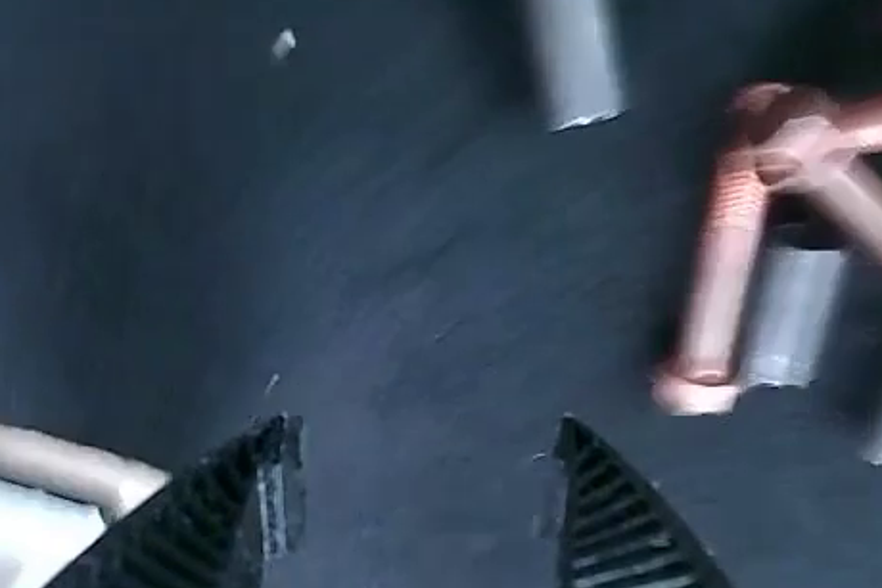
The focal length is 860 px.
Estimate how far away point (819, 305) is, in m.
0.20
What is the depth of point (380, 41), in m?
0.18
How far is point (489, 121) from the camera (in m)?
0.19
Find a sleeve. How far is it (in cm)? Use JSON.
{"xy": [796, 315], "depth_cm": 19.7}
